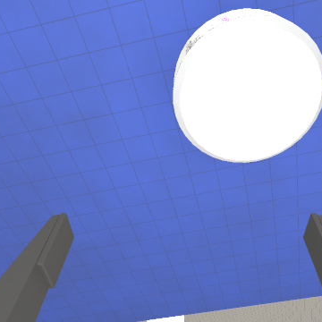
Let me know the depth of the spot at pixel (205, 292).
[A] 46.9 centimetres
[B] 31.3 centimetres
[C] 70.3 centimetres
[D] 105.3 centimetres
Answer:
B
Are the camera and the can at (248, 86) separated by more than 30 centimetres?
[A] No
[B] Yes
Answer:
A
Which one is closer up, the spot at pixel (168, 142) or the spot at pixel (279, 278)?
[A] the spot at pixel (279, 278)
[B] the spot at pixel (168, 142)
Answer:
B
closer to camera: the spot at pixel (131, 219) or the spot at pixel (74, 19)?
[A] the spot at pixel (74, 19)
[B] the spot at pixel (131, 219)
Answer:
A
